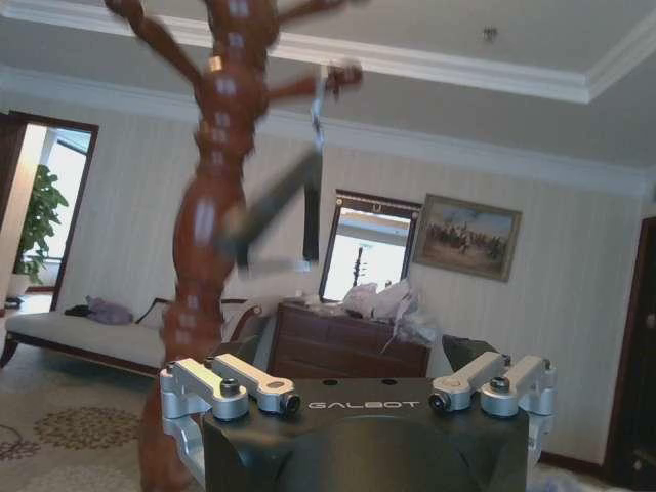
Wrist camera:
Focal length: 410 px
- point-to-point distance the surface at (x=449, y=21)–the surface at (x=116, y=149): 3.1 meters
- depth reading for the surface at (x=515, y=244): 3.3 meters
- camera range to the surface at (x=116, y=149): 3.7 meters
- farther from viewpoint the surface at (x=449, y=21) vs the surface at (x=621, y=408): The surface at (x=621, y=408)
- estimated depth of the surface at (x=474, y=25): 2.1 meters
